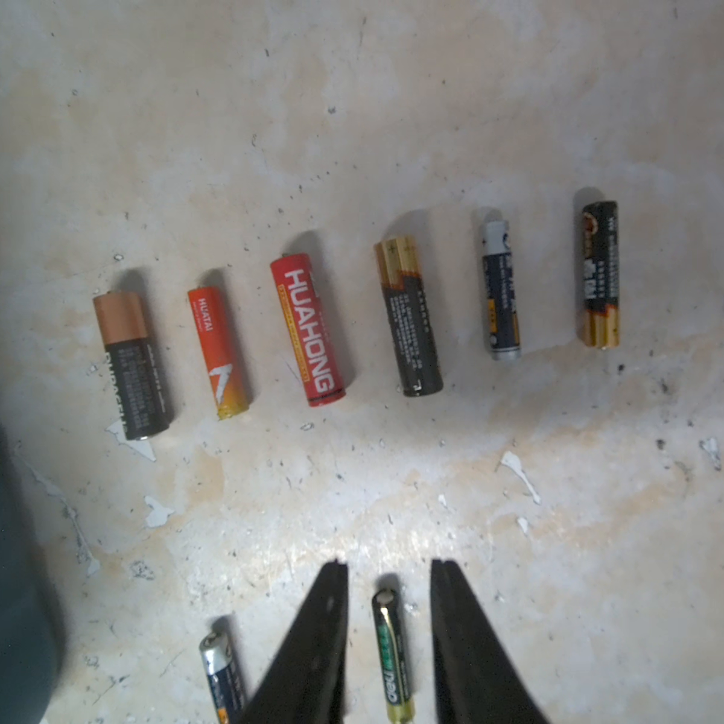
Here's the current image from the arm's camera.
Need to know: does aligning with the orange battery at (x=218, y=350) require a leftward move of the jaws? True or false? True
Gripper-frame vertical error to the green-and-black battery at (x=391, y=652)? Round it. 7 cm down
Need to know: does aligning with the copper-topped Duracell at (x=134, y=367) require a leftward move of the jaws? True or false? True
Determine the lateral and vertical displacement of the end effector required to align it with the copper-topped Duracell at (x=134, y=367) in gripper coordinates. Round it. 9 cm left, then 2 cm up
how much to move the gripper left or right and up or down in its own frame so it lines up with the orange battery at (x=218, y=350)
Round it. 6 cm left, then 3 cm up
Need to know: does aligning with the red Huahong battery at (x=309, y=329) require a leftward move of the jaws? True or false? True
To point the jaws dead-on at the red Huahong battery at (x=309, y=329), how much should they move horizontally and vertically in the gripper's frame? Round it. 2 cm left, then 4 cm up
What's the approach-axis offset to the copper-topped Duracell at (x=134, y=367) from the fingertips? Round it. 6 cm
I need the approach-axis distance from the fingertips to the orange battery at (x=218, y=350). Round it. 6 cm
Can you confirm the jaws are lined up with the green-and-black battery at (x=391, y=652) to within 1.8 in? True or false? False
